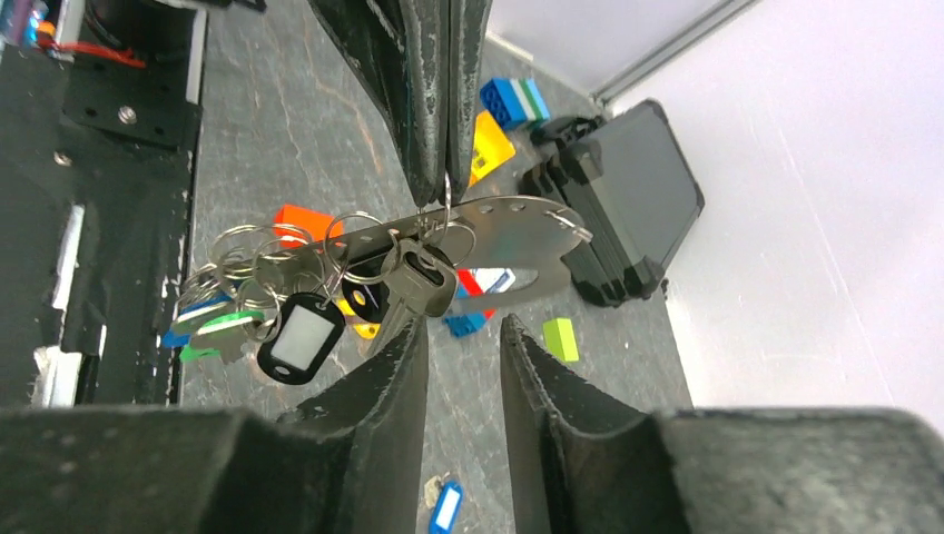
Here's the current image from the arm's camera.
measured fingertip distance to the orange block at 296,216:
28 cm
